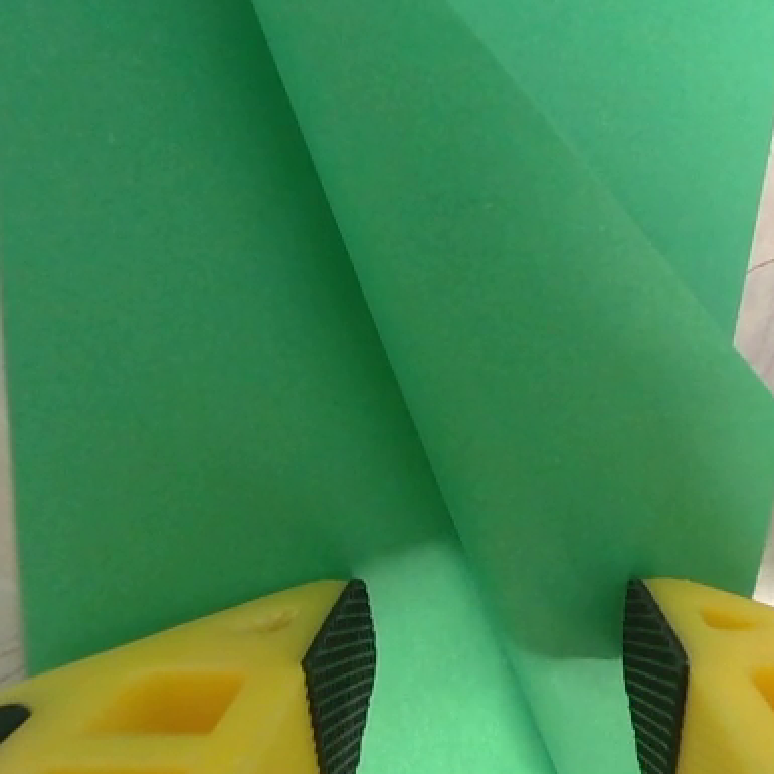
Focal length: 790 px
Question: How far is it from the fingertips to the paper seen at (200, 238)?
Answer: My estimate: 0.055m.

